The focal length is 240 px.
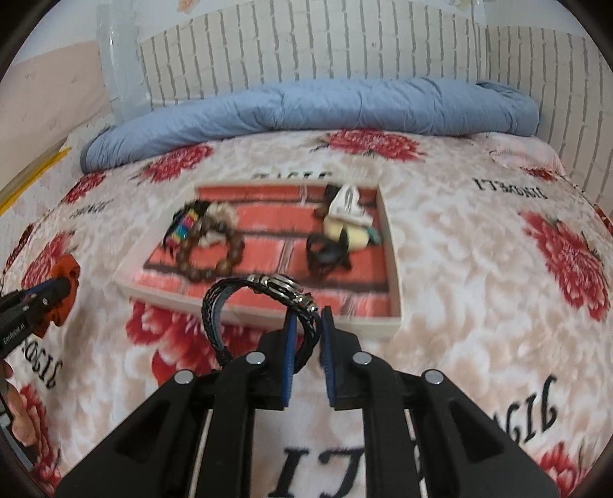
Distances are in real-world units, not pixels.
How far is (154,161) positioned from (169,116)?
201 mm

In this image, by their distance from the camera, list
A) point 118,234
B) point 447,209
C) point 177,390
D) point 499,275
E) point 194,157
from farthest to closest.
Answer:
1. point 194,157
2. point 118,234
3. point 447,209
4. point 499,275
5. point 177,390

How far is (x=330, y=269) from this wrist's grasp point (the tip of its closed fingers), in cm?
12.3

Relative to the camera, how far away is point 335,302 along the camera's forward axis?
0.233m

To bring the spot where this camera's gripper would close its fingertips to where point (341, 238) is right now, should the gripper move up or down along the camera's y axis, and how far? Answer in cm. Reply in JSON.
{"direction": "up", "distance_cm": 5.0}

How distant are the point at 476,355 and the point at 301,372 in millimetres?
165

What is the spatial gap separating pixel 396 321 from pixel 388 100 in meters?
0.704

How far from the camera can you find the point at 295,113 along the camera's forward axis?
25.06 inches

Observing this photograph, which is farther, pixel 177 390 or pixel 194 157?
pixel 194 157

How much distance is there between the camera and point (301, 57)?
2.668ft

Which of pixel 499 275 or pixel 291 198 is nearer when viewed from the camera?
pixel 499 275

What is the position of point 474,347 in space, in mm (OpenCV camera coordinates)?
(160, 92, 170)

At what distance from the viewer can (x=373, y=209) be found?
1.127 ft

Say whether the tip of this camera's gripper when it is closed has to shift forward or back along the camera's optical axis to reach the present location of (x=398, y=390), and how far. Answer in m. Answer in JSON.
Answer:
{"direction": "back", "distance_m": 0.071}

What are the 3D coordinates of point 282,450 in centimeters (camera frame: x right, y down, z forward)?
(-1.9, 15.3, 13.3)

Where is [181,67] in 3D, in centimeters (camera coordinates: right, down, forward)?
(-63.7, -93.0, 79.4)

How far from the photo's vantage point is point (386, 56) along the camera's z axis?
77.4 cm

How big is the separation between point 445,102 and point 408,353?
0.772 m

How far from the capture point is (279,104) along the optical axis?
2.092 ft

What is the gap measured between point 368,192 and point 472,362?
11.07 inches

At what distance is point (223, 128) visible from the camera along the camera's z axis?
66.5cm

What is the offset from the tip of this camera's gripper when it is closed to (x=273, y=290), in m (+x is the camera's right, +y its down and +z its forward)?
(-0.019, -0.015, -0.004)

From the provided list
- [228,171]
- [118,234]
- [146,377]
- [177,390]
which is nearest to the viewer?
[177,390]

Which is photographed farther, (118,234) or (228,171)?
(228,171)

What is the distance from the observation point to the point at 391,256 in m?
0.240

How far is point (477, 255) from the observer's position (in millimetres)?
252

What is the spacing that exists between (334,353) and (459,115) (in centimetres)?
82.4
